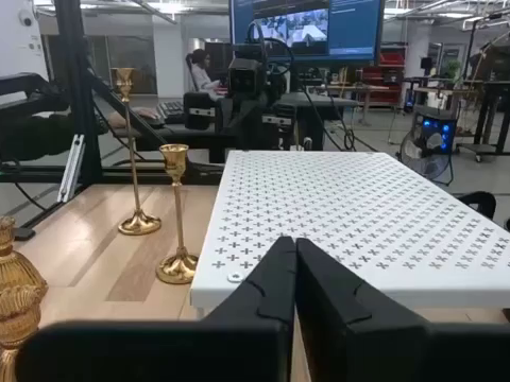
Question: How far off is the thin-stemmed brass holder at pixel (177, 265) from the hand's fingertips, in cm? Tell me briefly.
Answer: I'd put it at 34.7 cm.

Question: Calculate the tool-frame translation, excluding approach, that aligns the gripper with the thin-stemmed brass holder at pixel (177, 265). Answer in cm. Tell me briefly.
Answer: Shift 11.7 cm left and 18.0 cm down.

